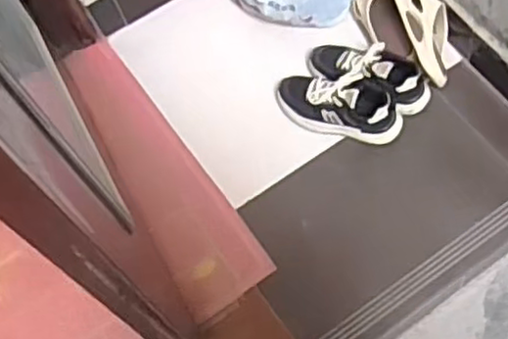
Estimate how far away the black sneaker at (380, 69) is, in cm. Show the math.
Opposite edges: (314, 47), (431, 99)
Actual span across the view ~ 29.3 cm
Span in pixels = sqrt((431 - 314)**2 + (99 - 47)**2) = 128 px
Focal length ~ 690 px
Depth = focal length * actual span / span in pixels = 690 * 29.3 / 128 = 157.9 cm
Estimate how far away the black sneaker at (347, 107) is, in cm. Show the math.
Opposite edges: (276, 89), (404, 119)
Actual span across the view ~ 29.5 cm
Span in pixels = sqrt((404 - 276)**2 + (119 - 89)**2) = 131 px
Depth = focal length * actual span / span in pixels = 690 * 29.5 / 131 = 155.4 cm
